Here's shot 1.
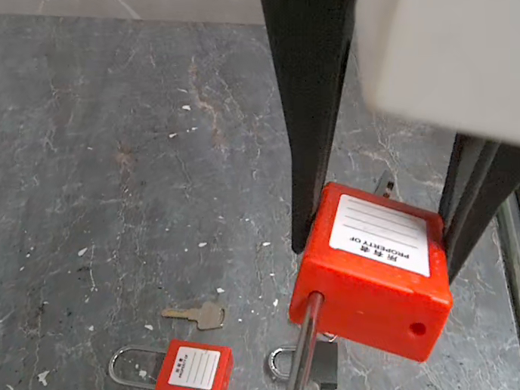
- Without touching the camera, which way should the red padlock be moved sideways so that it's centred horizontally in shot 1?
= left
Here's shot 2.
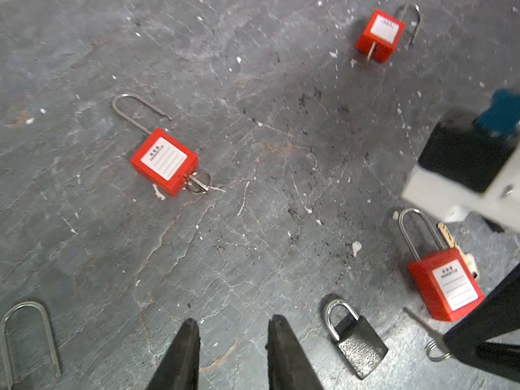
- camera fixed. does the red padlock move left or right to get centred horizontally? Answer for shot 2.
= right
